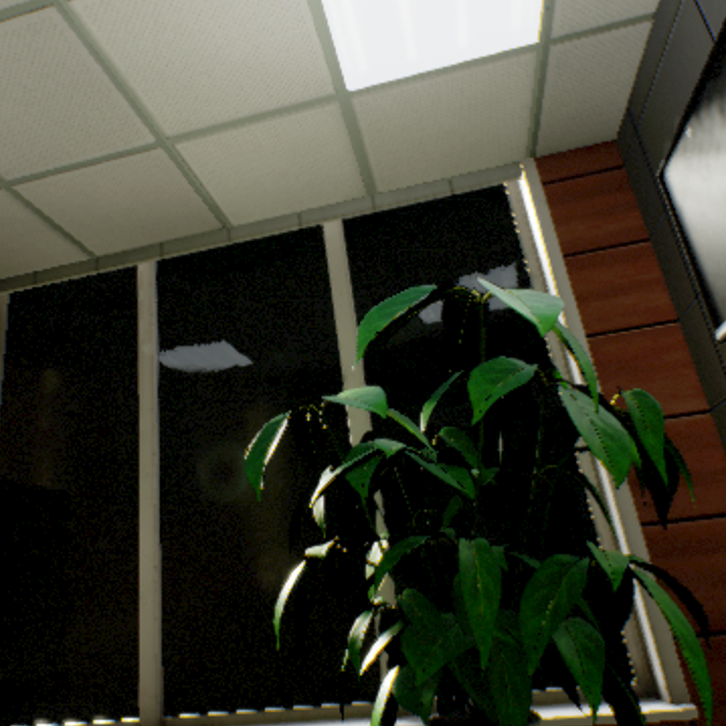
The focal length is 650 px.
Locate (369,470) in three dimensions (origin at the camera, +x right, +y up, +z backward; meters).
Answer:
(0.01, -0.44, -2.83)

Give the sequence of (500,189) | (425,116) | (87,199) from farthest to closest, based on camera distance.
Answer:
(500,189) → (87,199) → (425,116)

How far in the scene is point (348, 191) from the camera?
13.4ft

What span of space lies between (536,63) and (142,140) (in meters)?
2.09

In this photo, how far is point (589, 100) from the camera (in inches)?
142

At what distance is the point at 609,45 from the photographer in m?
3.22

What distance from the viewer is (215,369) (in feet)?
13.9

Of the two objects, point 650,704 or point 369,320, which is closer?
point 369,320

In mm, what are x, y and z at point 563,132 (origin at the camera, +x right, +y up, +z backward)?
(1160, 1377, -3850)

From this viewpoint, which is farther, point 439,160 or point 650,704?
point 439,160

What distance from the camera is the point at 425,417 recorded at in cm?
315

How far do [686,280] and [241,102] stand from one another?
7.96 ft

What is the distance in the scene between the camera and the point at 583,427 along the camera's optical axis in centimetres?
254

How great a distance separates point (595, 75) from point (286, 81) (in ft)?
5.34

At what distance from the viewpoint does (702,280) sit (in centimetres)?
295

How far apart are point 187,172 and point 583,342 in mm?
2452

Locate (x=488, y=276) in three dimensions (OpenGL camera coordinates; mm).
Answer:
(761, 564, -4104)

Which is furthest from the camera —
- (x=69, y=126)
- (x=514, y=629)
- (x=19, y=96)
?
(x=69, y=126)

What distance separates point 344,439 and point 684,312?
1972 millimetres

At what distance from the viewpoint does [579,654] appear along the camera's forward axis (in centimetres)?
241

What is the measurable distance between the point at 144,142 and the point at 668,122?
265 centimetres

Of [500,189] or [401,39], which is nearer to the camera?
[401,39]

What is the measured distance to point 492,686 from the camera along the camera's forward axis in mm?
2461
